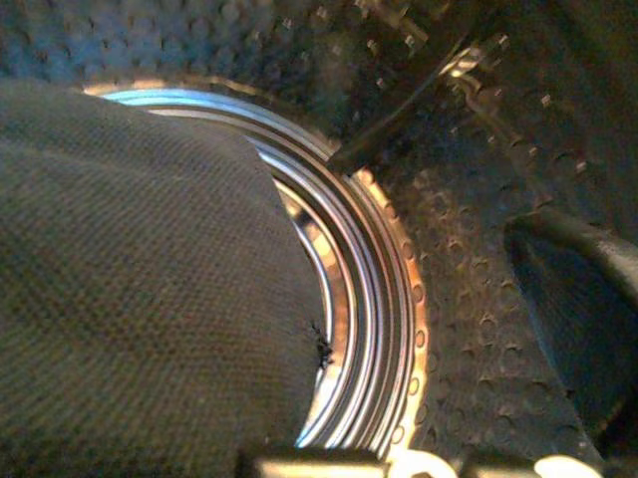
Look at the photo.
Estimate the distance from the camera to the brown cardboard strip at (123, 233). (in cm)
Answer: Not in this picture
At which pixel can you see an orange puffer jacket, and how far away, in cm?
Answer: Not in view
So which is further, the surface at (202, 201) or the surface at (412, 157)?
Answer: The surface at (412, 157)
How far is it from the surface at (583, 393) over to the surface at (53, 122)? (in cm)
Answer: ~10.9 centimeters
